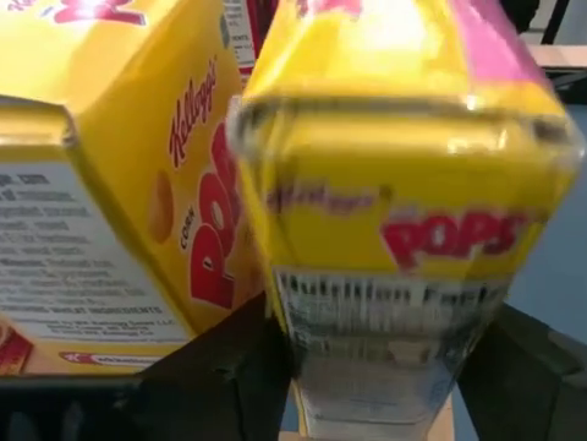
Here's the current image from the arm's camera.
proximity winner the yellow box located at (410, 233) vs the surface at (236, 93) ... The yellow box located at (410, 233)
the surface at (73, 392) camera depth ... 37 millimeters
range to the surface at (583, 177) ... 418 millimeters
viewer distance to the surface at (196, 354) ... 66 millimeters
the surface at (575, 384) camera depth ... 51 millimeters
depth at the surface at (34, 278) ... 72 millimeters
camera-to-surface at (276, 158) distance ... 45 millimeters
